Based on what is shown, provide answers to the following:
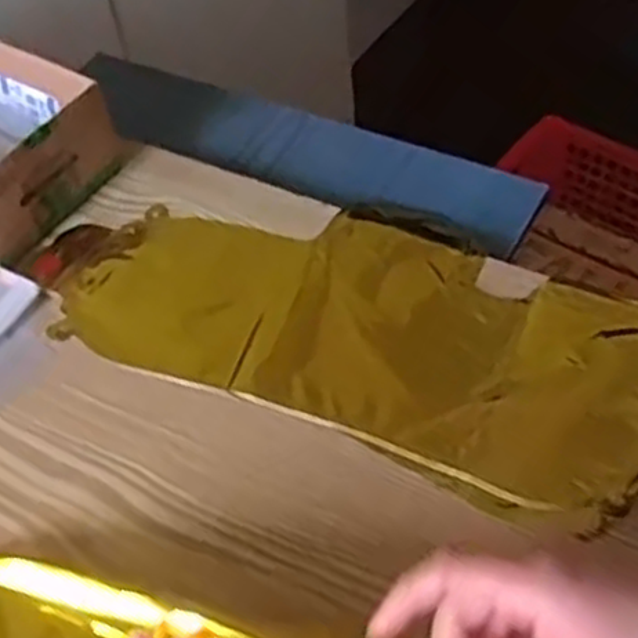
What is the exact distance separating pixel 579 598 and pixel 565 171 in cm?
90.6

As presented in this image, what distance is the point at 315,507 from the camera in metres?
0.498

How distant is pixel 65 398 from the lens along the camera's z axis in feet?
1.845

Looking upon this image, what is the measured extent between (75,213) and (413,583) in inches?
16.50

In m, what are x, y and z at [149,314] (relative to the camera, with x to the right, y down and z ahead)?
(-0.105, -0.003, 0.596)

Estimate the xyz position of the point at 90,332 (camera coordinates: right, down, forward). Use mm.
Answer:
(-140, 8, 593)

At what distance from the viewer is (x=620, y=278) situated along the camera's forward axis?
1.078 meters

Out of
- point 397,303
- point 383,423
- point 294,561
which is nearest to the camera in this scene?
point 294,561

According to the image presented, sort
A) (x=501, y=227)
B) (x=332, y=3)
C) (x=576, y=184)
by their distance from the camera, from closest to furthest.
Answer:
(x=501, y=227) < (x=576, y=184) < (x=332, y=3)

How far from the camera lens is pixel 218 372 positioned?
565mm

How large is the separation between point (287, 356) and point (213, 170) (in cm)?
17.8

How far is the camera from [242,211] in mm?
665

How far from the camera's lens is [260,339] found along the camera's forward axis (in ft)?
1.897

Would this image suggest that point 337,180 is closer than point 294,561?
No

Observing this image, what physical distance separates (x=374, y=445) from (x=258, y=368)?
89 mm

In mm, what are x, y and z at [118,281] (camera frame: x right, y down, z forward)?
(-128, -24, 616)

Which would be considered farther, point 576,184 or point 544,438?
point 576,184

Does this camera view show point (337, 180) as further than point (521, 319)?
Yes

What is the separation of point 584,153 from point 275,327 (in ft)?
2.204

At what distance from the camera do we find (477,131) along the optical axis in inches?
96.22

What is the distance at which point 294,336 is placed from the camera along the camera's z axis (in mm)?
581

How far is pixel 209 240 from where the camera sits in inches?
25.14

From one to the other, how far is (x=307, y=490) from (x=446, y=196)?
284mm
